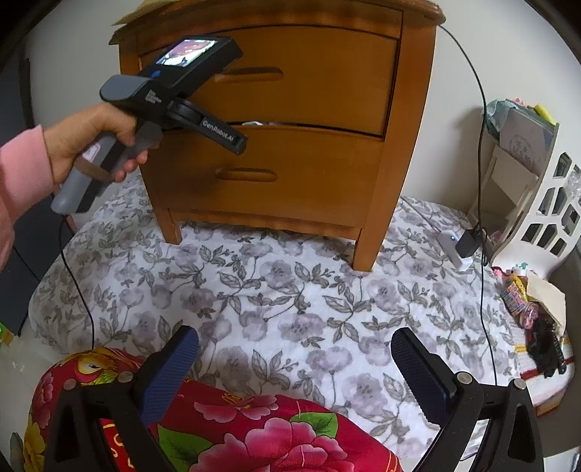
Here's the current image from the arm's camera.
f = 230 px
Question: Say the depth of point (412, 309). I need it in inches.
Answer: ~15.0 in.

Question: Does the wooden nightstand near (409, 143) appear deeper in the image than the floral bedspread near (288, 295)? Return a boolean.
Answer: False

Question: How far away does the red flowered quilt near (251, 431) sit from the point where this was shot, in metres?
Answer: ~0.129 m.

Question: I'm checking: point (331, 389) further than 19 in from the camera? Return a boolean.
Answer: False

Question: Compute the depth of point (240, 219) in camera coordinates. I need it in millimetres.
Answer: ~423 mm.

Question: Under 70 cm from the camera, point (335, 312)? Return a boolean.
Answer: True

